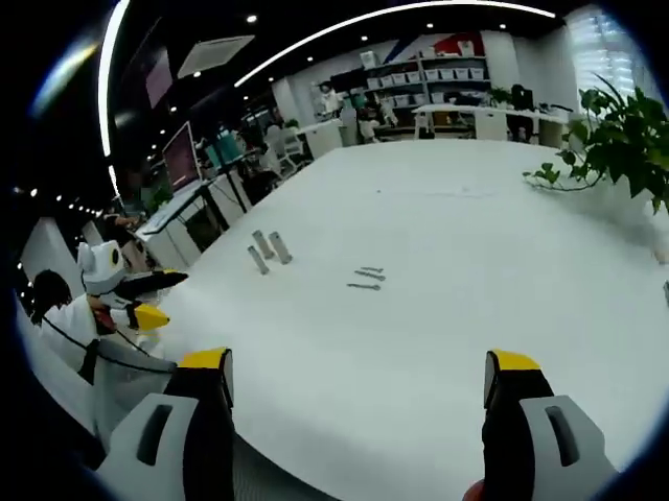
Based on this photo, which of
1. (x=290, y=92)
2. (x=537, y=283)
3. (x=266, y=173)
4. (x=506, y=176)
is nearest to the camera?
(x=537, y=283)

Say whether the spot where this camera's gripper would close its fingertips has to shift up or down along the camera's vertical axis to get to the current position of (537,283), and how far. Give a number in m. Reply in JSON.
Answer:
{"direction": "up", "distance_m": 0.024}

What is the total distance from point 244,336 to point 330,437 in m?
0.208

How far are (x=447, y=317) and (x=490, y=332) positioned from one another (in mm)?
59

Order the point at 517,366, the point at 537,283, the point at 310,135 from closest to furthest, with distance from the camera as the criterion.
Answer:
the point at 517,366 → the point at 537,283 → the point at 310,135

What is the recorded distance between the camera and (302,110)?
4852mm

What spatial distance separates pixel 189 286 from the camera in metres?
0.472

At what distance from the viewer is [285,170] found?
2457mm

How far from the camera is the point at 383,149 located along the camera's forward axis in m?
0.900

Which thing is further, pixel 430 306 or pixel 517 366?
pixel 430 306

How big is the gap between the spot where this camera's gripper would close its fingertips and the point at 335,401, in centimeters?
12.6

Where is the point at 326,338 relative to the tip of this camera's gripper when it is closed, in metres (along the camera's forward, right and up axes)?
(0.148, -0.031, -0.044)

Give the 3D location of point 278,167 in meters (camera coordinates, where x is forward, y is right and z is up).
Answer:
(2.343, -0.801, 1.032)

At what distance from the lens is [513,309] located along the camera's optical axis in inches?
8.66

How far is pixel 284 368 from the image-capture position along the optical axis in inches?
9.89

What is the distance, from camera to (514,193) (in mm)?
406

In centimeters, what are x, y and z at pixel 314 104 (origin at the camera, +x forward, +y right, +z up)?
(474.6, -87.4, 393.1)

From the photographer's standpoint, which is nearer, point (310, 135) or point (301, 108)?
point (310, 135)

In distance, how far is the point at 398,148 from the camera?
86.3 cm

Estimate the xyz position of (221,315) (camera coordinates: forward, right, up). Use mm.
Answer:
(358, -237, -111)

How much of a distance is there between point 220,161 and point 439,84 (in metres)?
4.456

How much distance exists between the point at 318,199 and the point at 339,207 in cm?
10.5

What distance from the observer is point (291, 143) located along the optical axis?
326.5 cm

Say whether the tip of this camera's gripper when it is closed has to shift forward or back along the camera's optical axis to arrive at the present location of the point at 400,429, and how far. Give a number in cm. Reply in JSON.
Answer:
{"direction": "forward", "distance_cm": 3.9}

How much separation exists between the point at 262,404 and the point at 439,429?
0.203 m

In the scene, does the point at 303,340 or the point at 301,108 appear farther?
the point at 301,108

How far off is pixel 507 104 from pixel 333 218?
3197mm
